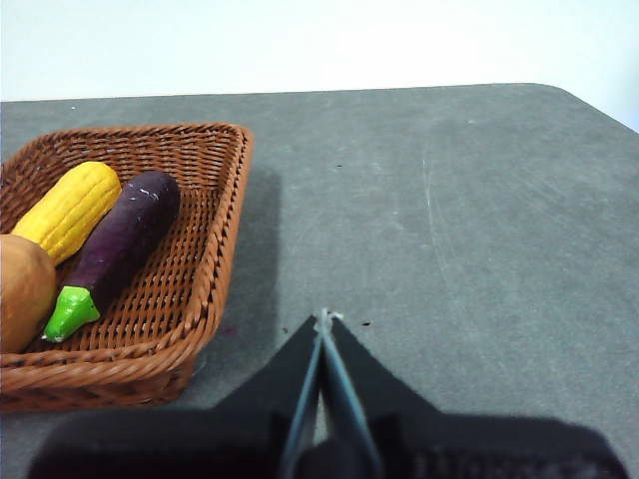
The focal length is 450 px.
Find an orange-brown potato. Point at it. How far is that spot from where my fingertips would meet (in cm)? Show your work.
Where the fingertips would meet: at (327, 324), depth ≈ 13.4 cm
Orange-brown potato: at (18, 289), depth ≈ 23.6 cm
Ahead = object depth − fingertip depth = 23.6 − 13.4 = 10.2 cm
Right of the fingertips ≈ -16.1 cm
Down from the fingertips ≈ 0.1 cm
Straight-line distance = √(ahead² + right² + down²) = √(10.2² + (-16.1)² + 0.1²) = 19.1 cm
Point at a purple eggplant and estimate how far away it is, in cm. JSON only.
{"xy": [121, 244], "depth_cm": 29.7}
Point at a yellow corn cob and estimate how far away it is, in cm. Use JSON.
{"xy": [70, 210], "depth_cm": 32.3}
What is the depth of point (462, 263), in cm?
34.7
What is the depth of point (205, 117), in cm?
62.1
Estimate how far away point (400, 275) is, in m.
0.336
